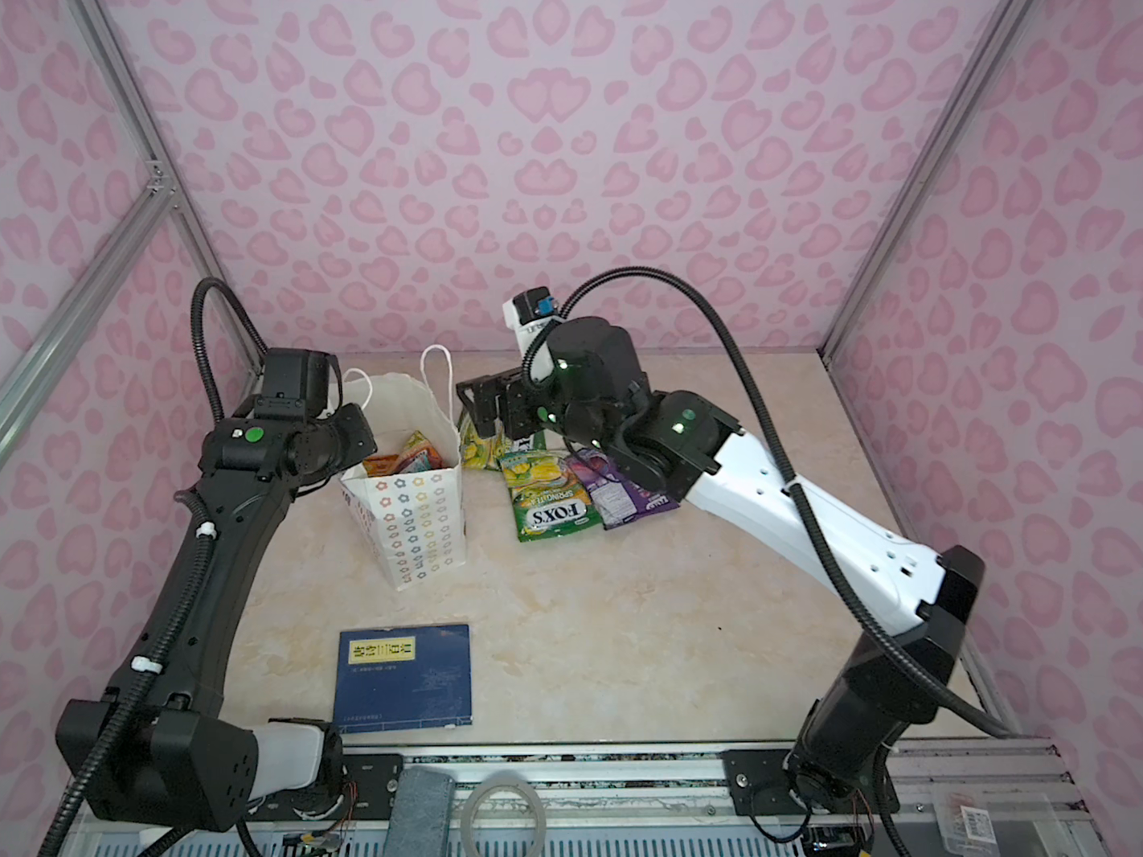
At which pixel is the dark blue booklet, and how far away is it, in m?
(416, 666), 0.841 m
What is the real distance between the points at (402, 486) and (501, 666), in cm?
30.8
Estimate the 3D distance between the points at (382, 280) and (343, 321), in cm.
13.6
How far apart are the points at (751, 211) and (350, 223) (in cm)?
69.1
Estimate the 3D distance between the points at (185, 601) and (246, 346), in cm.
86.6
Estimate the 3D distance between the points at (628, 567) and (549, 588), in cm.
13.1
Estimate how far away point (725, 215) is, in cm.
103.3
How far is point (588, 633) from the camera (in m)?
0.875
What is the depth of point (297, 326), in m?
1.206
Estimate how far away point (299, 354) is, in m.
0.572
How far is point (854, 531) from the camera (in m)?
0.453
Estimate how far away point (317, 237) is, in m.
1.052
